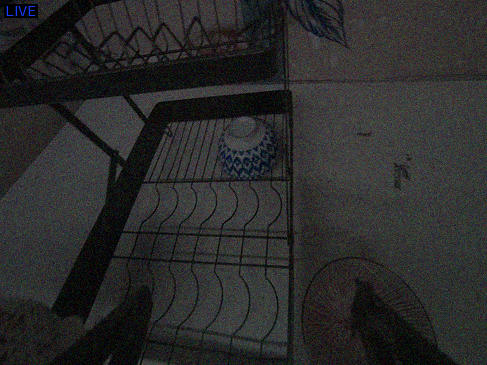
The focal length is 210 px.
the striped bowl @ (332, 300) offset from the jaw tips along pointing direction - 0.085 m
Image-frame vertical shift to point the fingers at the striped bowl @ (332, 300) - down
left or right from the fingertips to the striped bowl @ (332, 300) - right
